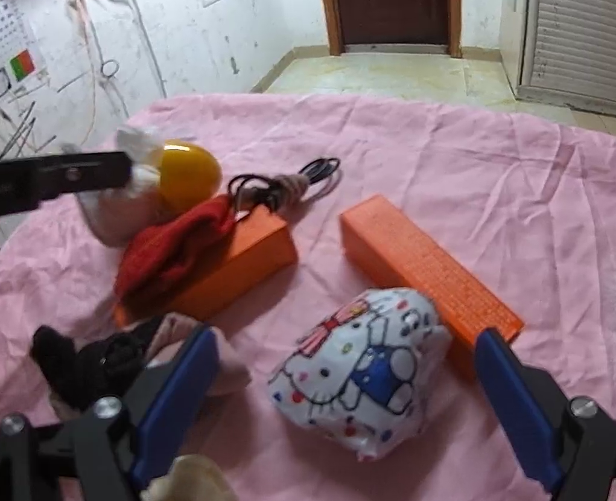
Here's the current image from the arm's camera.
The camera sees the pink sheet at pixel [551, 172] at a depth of 7.3 in.
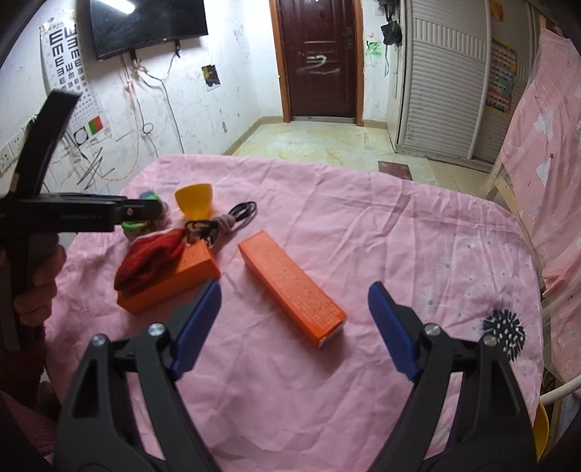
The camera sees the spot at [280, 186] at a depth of 9.5 in.
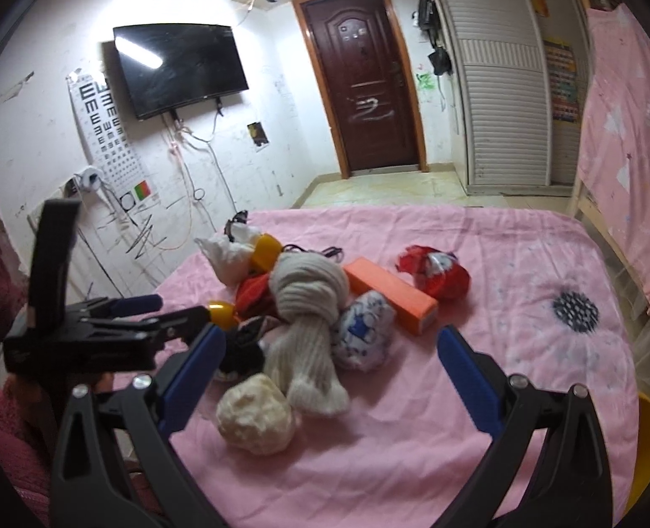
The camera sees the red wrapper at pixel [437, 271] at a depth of 7.7 in.
